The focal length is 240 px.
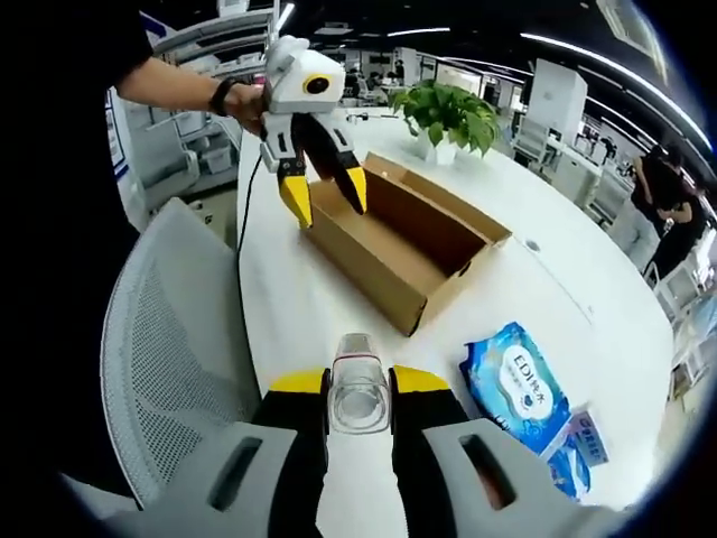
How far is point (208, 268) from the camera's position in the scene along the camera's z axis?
12.05 inches

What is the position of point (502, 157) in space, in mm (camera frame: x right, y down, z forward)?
(677, -510, 888)

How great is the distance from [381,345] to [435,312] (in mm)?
85

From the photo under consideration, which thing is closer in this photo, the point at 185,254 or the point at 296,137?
the point at 296,137

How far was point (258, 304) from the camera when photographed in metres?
0.326

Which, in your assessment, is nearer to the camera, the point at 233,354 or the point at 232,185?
the point at 233,354

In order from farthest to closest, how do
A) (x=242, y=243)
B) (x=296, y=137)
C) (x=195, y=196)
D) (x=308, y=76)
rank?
(x=195, y=196), (x=242, y=243), (x=296, y=137), (x=308, y=76)

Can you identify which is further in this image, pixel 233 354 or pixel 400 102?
pixel 400 102

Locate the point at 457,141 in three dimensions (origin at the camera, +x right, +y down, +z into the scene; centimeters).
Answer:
(29.7, -37.3, 60.2)

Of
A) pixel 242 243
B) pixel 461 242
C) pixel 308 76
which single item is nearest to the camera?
pixel 308 76

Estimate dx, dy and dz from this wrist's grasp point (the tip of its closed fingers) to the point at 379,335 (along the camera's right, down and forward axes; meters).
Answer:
(0.014, 0.037, 0.171)

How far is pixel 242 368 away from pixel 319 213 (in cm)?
25.0

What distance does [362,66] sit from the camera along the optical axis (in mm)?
4319

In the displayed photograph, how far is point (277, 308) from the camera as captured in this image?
0.322 meters

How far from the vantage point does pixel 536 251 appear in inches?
16.83

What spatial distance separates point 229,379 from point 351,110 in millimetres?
1690

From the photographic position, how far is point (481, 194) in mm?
589

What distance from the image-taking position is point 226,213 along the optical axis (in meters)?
1.833

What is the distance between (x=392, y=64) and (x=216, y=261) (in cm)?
643.3

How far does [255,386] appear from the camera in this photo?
0.886ft

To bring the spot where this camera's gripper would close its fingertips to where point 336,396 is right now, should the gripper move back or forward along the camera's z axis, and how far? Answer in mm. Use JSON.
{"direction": "back", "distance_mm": 40}

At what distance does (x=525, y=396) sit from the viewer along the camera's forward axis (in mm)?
191

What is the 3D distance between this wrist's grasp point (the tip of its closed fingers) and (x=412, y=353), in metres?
0.173

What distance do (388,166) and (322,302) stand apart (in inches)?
13.41

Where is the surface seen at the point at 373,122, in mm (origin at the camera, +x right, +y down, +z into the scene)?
(77, -778, 1126)

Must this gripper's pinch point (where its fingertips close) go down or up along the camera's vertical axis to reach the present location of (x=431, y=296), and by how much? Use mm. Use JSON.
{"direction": "up", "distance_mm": 23}

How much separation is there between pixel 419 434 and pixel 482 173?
85.6cm
